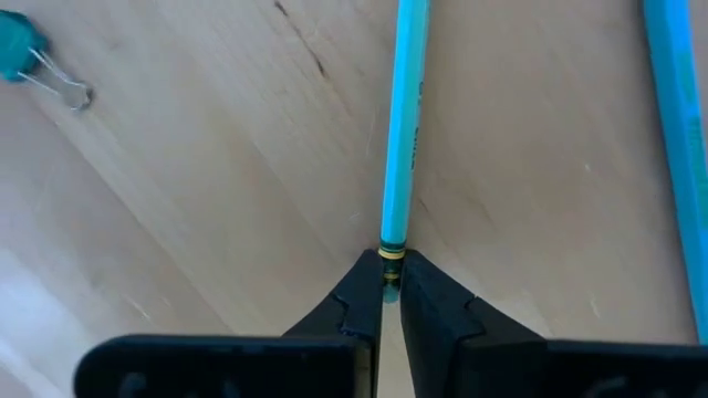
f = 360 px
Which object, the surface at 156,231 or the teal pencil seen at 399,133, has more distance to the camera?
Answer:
The surface at 156,231.
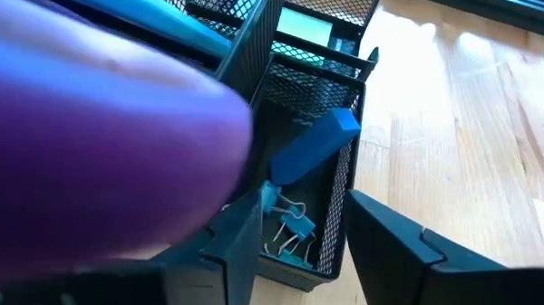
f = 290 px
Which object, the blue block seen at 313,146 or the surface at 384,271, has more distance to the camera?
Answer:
The blue block seen at 313,146.
